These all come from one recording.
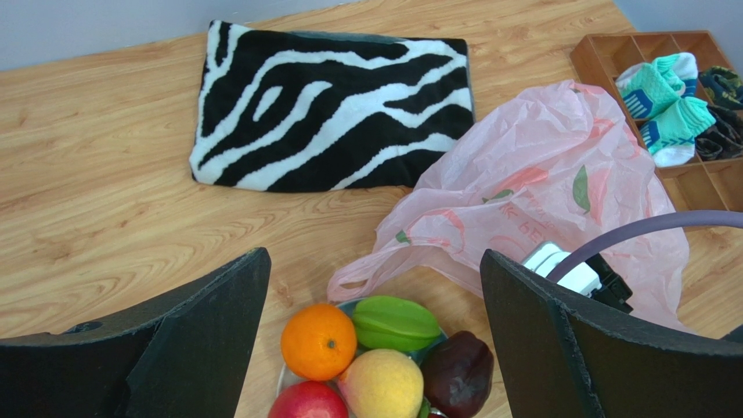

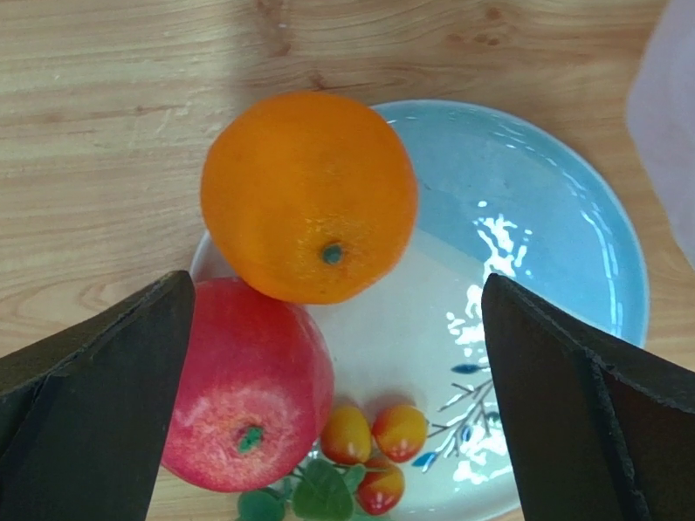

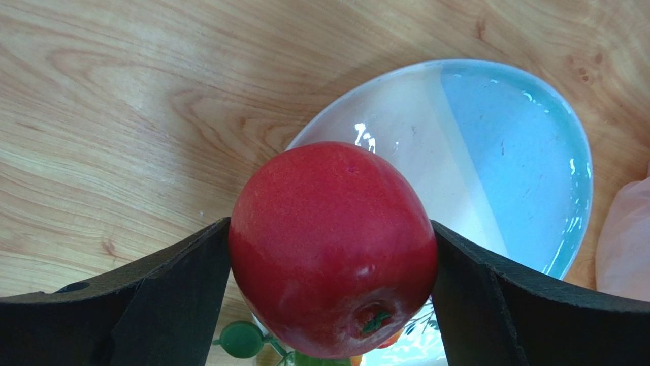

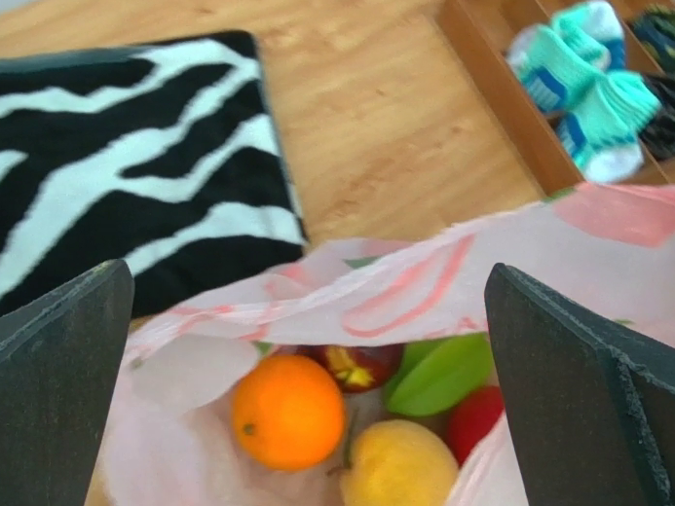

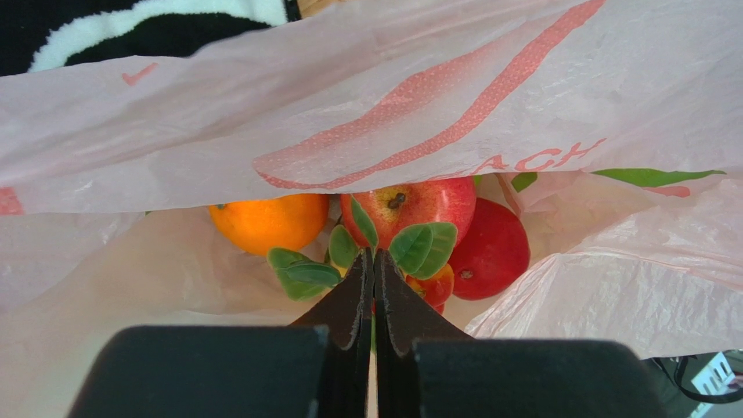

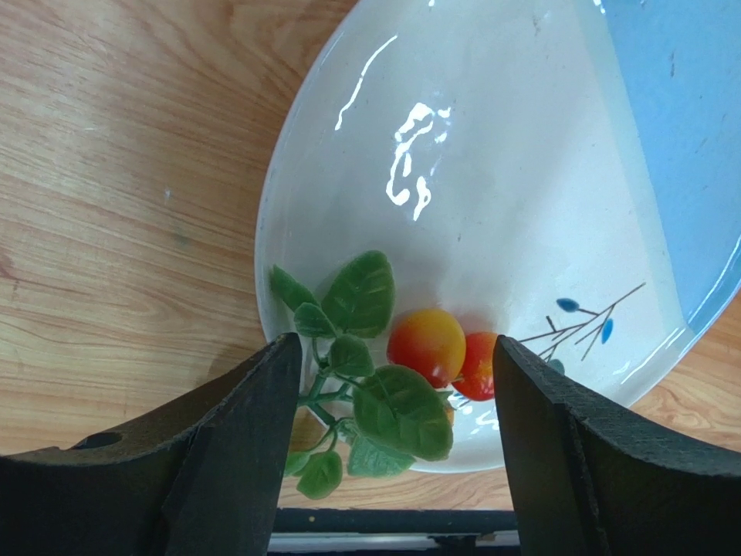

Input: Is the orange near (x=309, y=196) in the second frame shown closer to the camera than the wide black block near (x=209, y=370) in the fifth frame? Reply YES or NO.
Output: NO
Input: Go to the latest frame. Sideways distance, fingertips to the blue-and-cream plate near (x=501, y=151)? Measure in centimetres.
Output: right by 3.2 centimeters
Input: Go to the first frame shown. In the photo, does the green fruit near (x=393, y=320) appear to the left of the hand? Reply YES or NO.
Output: NO
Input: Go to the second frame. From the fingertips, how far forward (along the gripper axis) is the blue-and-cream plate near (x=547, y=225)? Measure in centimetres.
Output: ~7.6 centimeters
